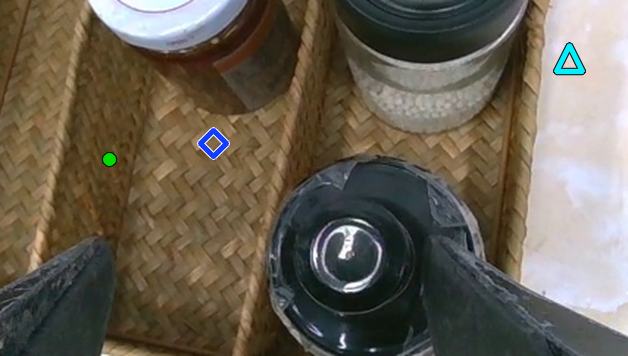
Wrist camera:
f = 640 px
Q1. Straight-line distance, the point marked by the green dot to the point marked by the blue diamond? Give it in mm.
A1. That's roughly 48 mm.

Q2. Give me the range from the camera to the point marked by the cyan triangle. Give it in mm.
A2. That's 283 mm.

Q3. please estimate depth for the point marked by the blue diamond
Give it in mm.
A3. The point marked by the blue diamond sits about 297 mm away.

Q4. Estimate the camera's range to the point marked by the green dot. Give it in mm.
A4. Looks like 280 mm.

